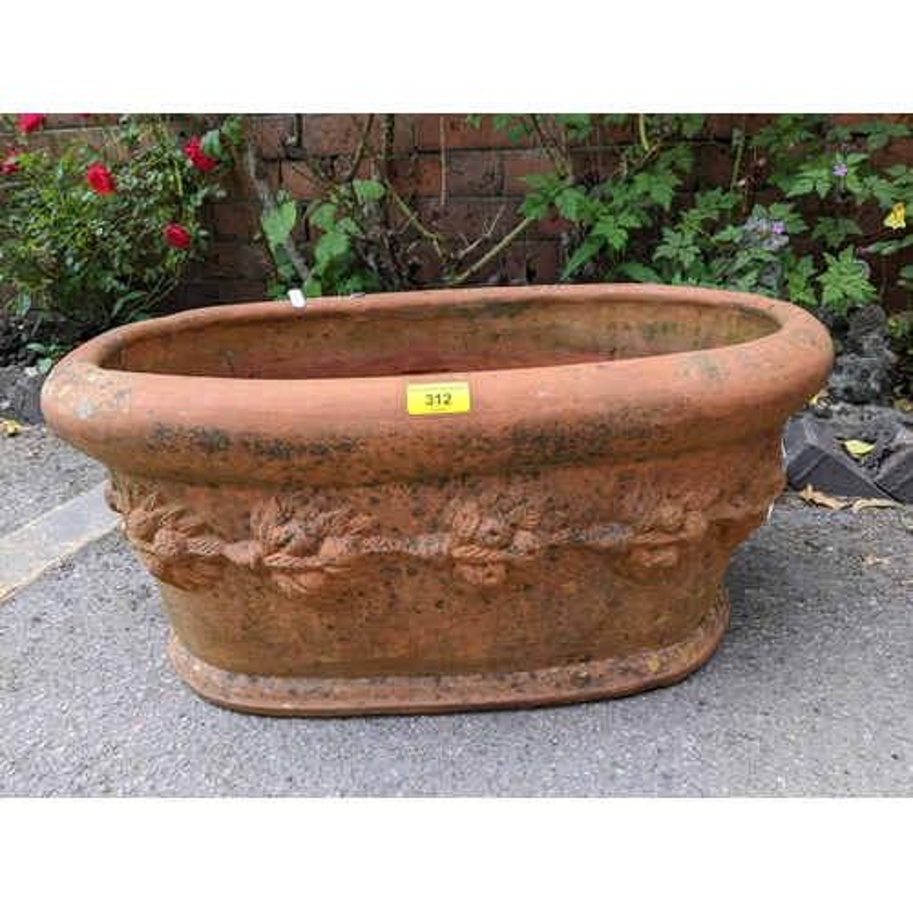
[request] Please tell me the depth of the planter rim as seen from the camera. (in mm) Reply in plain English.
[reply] The camera sees the planter rim at a depth of 740 millimeters.
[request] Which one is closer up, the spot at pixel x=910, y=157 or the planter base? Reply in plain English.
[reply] Of the spot at pixel x=910, y=157 and the planter base, the camera is closer to the planter base.
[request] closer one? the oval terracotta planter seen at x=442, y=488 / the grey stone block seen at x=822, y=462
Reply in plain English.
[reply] In this photo, of the oval terracotta planter seen at x=442, y=488 and the grey stone block seen at x=822, y=462, the one closer to the camera is the oval terracotta planter.
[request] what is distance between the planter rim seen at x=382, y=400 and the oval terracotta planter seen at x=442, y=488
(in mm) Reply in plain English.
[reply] The direct distance between the planter rim seen at x=382, y=400 and the oval terracotta planter seen at x=442, y=488 works out to 80 millimeters.
